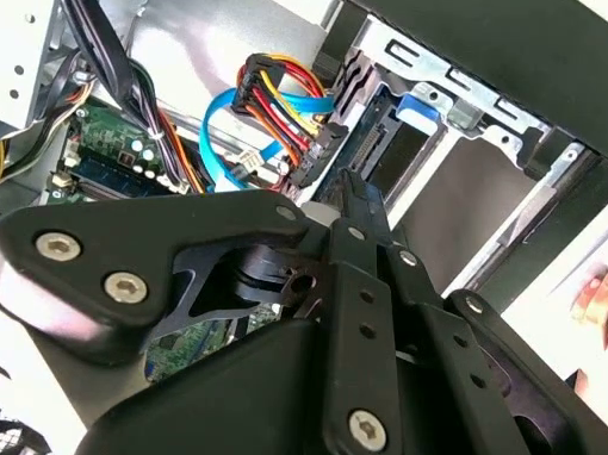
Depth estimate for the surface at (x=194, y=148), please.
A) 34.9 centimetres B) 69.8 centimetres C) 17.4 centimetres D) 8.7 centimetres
A

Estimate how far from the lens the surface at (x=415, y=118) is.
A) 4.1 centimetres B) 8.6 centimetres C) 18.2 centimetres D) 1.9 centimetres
C

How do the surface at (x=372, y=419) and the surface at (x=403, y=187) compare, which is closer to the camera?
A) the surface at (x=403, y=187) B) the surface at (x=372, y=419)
B

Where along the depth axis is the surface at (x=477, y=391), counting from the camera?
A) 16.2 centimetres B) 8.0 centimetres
B

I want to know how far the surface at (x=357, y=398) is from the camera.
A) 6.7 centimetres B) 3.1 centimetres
A

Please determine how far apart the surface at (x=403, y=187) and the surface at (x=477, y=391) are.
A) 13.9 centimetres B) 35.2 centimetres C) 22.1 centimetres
A

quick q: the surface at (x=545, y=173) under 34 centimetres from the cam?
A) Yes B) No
A

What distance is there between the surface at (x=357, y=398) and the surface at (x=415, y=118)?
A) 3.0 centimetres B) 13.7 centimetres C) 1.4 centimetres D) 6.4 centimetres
B

